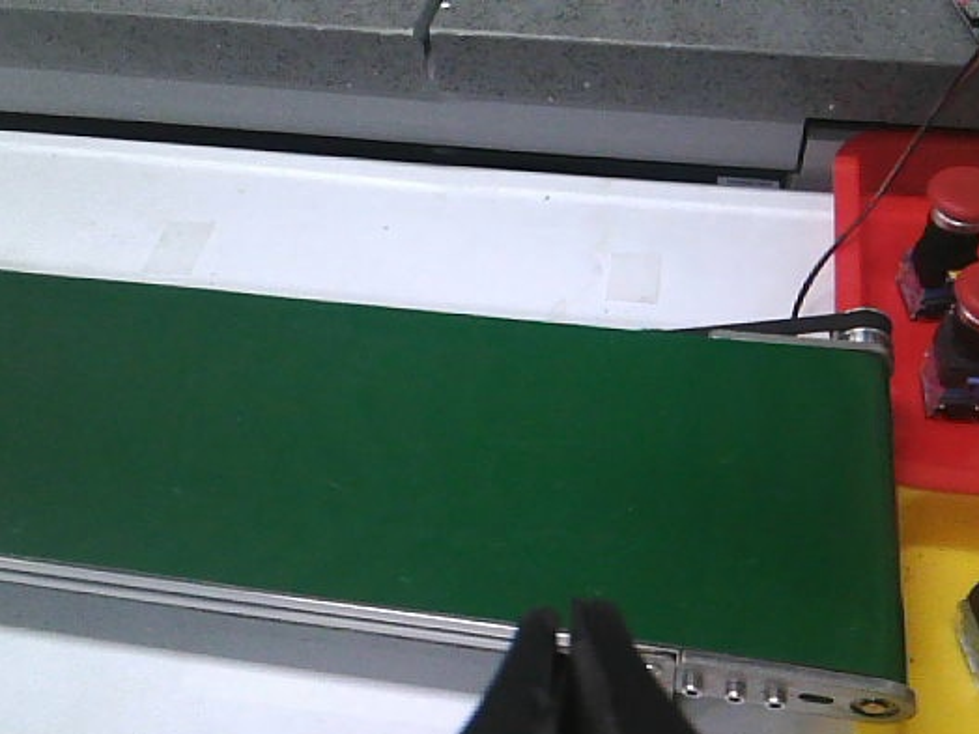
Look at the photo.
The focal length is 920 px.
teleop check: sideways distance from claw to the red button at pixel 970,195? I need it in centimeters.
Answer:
19 cm right to line up with the red button at pixel 970,195.
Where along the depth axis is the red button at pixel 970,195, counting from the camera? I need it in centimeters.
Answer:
Estimated at 44 cm.
